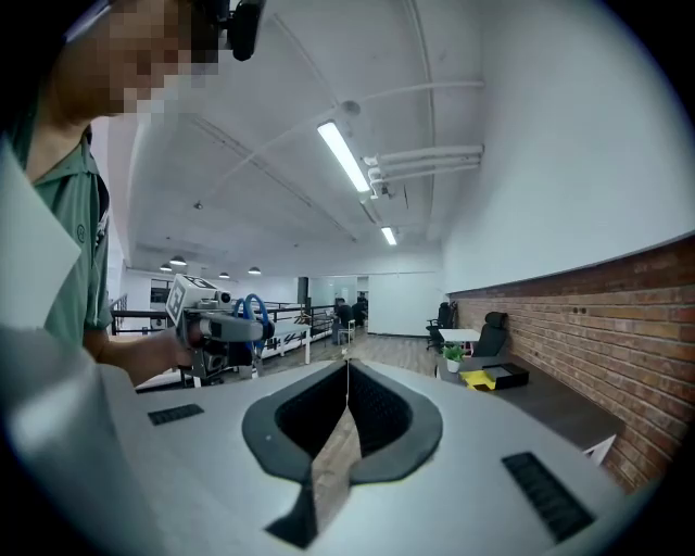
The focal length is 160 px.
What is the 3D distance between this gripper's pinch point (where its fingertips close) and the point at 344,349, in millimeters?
4005

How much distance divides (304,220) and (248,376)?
11.448 ft

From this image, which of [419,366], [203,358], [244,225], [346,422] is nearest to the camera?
[203,358]

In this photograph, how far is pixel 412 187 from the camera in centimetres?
239.9

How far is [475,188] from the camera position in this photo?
1.56m

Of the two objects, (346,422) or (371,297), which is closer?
(346,422)

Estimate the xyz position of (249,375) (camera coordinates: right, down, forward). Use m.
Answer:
(-1.471, 1.399, 2.009)

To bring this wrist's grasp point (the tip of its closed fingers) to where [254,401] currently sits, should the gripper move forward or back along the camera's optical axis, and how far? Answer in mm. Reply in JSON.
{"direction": "back", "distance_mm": 57}

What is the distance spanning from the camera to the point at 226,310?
9.58 inches

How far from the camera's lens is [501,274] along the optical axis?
1216 mm

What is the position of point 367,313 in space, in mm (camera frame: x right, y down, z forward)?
(603, 1074, 5263)

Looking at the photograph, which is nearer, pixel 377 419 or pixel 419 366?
pixel 377 419

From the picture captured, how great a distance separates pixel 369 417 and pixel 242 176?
3.23 meters

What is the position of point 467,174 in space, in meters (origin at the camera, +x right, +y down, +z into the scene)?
(1.587, -1.424, 1.695)

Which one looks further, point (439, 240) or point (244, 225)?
point (439, 240)

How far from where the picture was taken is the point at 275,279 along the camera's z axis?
16.015ft

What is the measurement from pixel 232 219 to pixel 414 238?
4931 mm

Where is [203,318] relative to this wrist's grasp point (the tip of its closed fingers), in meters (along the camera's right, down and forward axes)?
(-0.206, 0.003, 0.085)

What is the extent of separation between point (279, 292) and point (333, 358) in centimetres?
274.6

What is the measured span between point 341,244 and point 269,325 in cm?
552.0

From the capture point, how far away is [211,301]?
0.22 meters

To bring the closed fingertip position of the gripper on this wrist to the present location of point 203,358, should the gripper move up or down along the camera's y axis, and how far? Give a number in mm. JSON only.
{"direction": "down", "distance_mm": 72}

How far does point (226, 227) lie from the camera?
3700 mm

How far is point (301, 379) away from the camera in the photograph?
0.07 metres

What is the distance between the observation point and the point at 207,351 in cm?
20.3

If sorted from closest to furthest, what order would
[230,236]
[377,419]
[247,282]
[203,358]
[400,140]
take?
[377,419] → [203,358] → [400,140] → [230,236] → [247,282]

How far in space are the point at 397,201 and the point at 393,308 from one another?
3.35 meters
